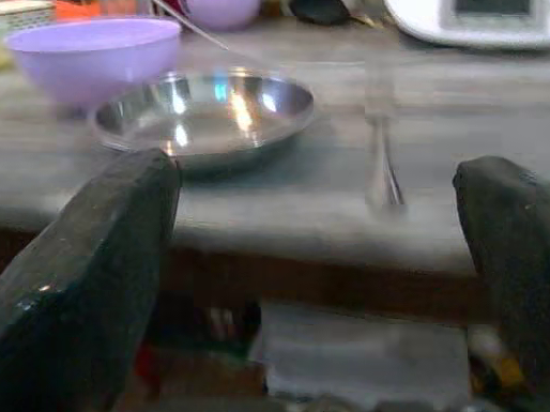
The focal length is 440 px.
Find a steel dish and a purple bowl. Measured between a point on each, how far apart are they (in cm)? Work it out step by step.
Steel dish: pixel (214, 121), depth ≈ 33.3 cm
Purple bowl: pixel (83, 62), depth ≈ 32.0 cm
Offset in the image plane ≈ 10.3 cm
Depth offset = 33.3 - 32.0 = 1.3 cm
Total distance = √(offset in the image plane² + depth offset²) = √(10.3² + 1.3²) = 10.4 cm
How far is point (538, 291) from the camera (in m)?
0.071
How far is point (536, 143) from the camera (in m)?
0.306
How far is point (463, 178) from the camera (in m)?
0.101
